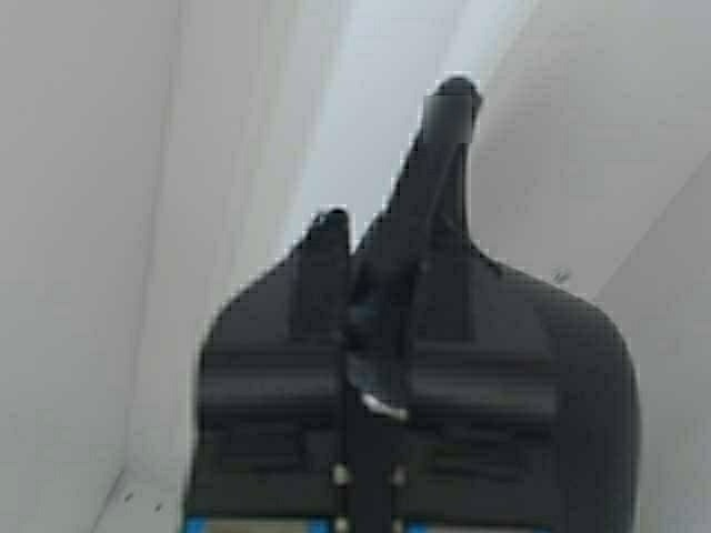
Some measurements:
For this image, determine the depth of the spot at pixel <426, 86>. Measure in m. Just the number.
0.388
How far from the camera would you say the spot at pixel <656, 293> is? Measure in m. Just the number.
0.411
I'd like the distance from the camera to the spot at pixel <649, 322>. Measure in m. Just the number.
0.411
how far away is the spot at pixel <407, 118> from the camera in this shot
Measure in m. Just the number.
0.401
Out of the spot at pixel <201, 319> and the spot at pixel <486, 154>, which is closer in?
spot at pixel <486, 154>
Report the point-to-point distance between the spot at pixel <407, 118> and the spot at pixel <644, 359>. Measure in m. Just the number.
0.192
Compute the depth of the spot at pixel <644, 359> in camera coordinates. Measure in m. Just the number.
0.404
